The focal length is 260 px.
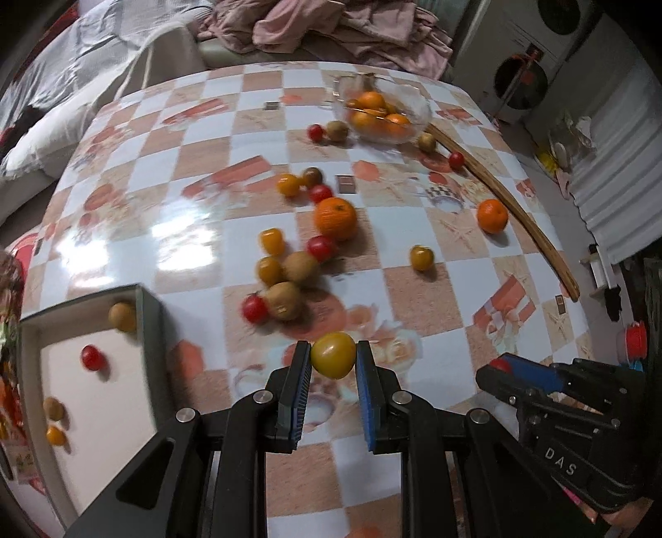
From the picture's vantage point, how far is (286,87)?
301mm

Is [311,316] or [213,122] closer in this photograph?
[311,316]

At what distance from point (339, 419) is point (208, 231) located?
0.187m

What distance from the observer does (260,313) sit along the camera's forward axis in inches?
6.83

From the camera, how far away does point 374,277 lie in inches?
8.22

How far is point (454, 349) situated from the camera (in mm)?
196

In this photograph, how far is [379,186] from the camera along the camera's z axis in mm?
246

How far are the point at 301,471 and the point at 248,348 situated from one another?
0.333ft

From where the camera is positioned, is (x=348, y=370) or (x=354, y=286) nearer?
(x=348, y=370)

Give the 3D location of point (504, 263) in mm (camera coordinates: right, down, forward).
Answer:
(189, -21, 237)

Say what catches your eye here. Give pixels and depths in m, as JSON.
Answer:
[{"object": "curved wooden stick", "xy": [517, 215], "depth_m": 0.263}, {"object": "lone yellow tomato", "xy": [421, 257], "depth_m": 0.202}, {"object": "grey box", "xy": [149, 331], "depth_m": 0.144}]

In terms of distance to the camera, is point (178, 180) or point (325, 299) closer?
point (325, 299)

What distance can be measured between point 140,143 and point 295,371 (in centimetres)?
36.3

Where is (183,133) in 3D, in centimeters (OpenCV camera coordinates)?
(-19.2, -19.1, 24.5)

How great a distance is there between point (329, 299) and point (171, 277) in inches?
5.32

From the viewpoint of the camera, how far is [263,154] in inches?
9.55

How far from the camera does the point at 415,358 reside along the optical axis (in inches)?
7.43

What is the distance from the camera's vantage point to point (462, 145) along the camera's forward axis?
0.306m
